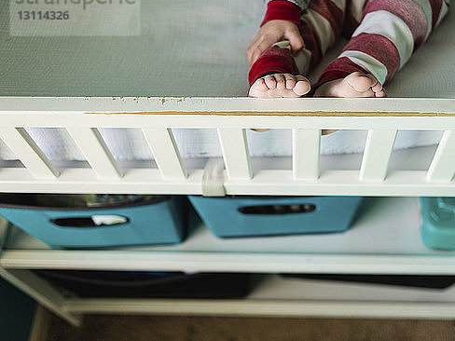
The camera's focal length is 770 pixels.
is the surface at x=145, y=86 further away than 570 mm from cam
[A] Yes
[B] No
A
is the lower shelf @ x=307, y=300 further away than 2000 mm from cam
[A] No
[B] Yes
A
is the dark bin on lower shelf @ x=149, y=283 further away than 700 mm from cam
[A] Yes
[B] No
A
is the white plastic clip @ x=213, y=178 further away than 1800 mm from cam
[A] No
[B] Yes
A
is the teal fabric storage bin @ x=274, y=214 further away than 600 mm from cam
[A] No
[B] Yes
B
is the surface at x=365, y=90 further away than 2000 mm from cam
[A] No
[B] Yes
A
